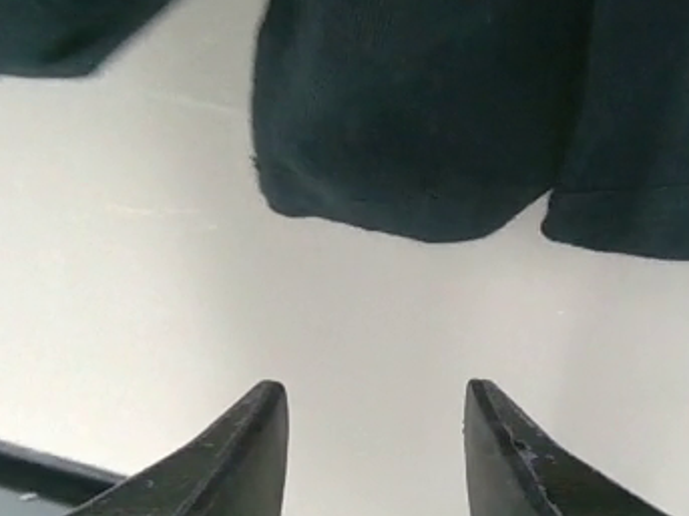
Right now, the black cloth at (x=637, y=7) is 8.0 cm from the gripper tips.
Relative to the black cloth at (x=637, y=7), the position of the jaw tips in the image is lower.
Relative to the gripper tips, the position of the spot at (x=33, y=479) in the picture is lower.
